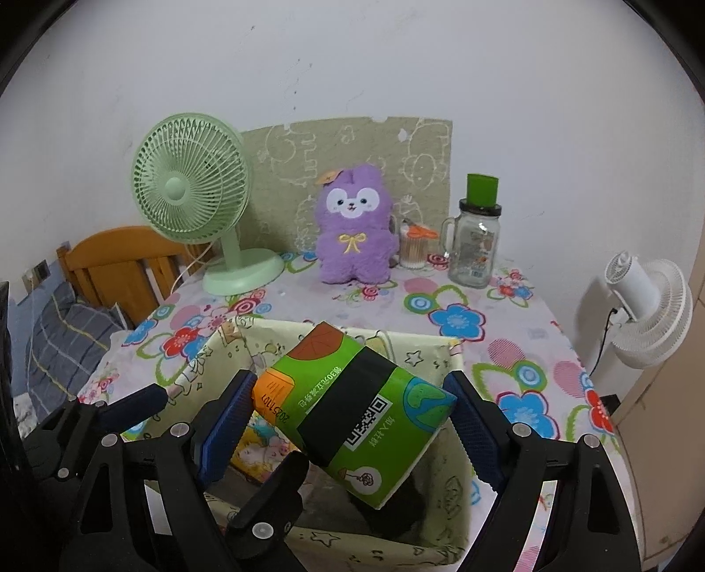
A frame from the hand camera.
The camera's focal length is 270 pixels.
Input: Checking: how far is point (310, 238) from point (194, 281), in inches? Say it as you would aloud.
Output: eleven inches
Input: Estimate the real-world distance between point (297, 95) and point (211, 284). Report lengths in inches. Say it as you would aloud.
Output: sixteen inches
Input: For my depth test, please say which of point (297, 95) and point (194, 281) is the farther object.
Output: point (194, 281)
